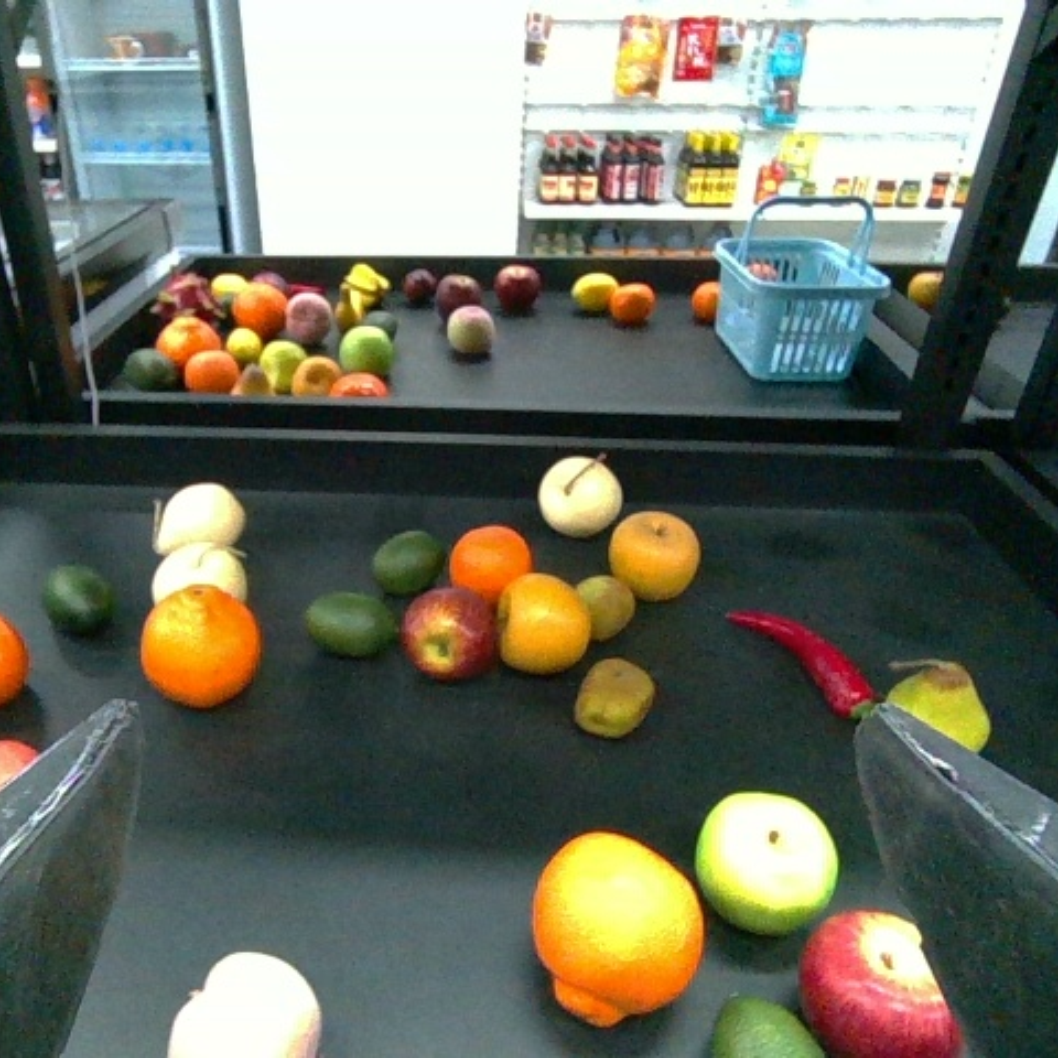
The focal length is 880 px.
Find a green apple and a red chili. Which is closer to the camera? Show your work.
Green apple: at (768, 858), depth ~ 52.9 cm
Red chili: at (836, 675), depth ~ 71.9 cm
Comparison: 52.9 < 71.9
Answer: green apple
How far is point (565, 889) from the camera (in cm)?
48.7
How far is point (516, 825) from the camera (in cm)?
62.2
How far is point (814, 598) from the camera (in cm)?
85.2
